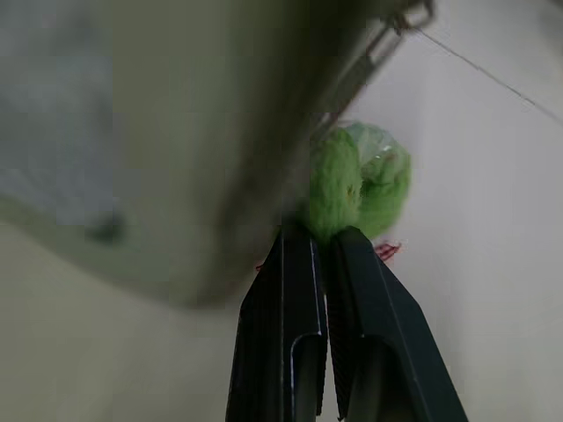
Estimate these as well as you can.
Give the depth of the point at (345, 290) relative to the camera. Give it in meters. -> 0.066
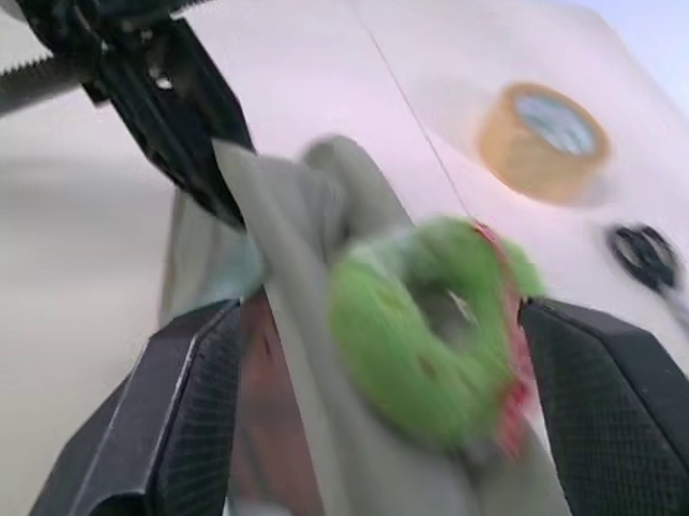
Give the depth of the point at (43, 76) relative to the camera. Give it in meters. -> 0.190
